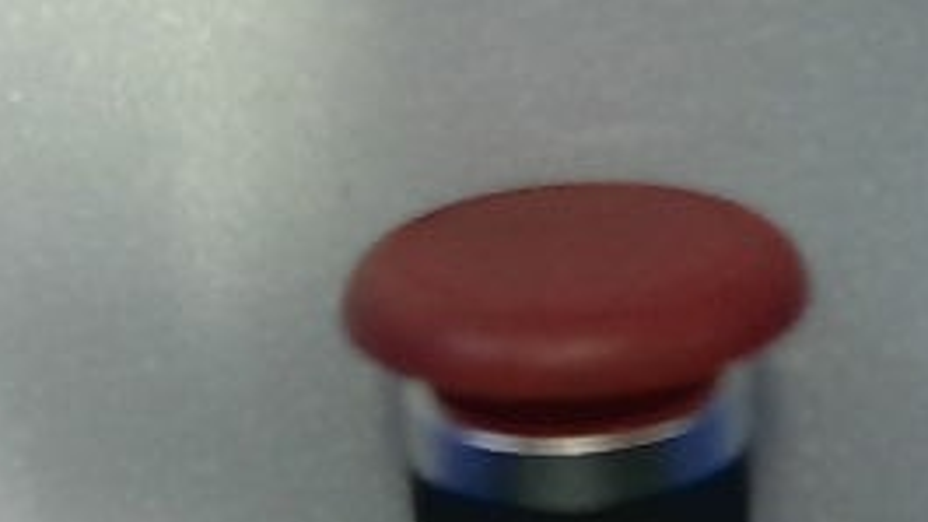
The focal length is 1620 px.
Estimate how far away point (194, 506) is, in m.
0.161
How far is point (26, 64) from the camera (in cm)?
15.4
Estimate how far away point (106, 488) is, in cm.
16.1
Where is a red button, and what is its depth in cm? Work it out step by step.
Pixel: (551, 306)
Edge pixels: (344, 306), (800, 306)
Apparent span = 800 - 344 = 456 px
Actual span: about 3.9 cm
Distance from the camera = focal length * actual span / apparent span = 1620 * 3.9 / 456 = 13.9 cm
